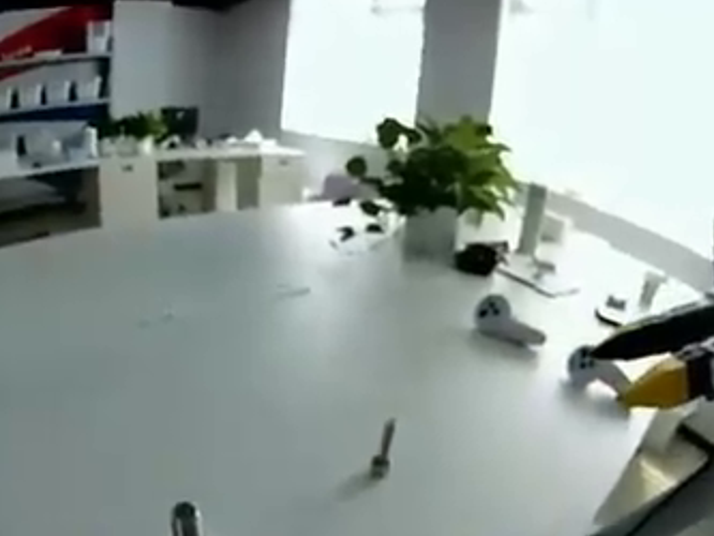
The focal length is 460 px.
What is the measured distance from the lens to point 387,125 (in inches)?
42.30

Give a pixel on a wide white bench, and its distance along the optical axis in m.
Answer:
(95, 352), 0.512 m

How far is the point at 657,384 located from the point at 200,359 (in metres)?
0.494

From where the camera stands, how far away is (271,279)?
82.0cm

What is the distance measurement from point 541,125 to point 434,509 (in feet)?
9.066

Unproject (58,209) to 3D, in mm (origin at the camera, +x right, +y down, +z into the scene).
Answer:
(-3269, -820, 4310)

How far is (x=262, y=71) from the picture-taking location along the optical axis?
471.7 centimetres

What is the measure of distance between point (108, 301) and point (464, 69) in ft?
8.900

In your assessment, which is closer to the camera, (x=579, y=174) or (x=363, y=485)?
(x=363, y=485)

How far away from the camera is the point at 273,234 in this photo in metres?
1.113

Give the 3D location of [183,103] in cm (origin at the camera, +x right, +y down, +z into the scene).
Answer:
(-208.3, -218.4, 526.0)

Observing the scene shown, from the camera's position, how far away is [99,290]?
69.3cm

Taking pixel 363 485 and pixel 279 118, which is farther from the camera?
pixel 279 118

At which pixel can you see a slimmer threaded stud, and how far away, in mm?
(382,455), 397 mm

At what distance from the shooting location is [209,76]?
540.0 cm

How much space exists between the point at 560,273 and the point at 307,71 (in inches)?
148.24

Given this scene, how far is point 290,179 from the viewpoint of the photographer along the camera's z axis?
3.585m

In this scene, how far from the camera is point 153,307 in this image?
0.652 m

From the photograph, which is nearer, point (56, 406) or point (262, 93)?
point (56, 406)
